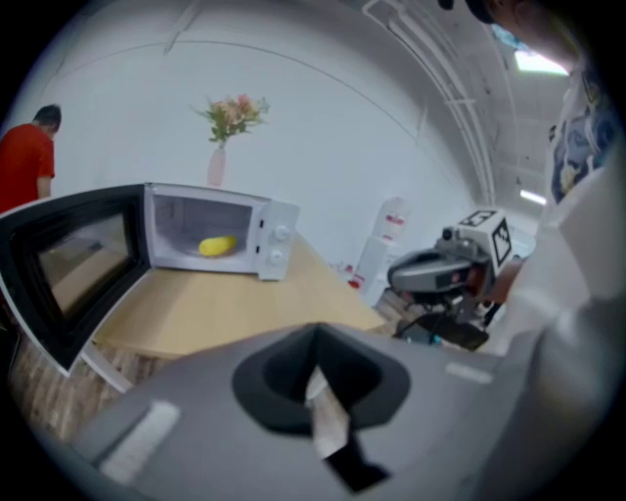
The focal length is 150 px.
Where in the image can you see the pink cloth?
I can't answer that: there isn't a pink cloth in the photo.
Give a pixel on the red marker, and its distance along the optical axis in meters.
The camera can't see the red marker from here.
In this picture, how far from the camera is the corn? Report lengths in meters.
About 0.377 m
For this image, determine the depth of the surface at column 226, row 285. Report lengths in meters.
About 0.377 m
how far is it the surface at column 247, row 287 to the surface at column 197, row 186
Report lengths in meters.
About 0.301 m
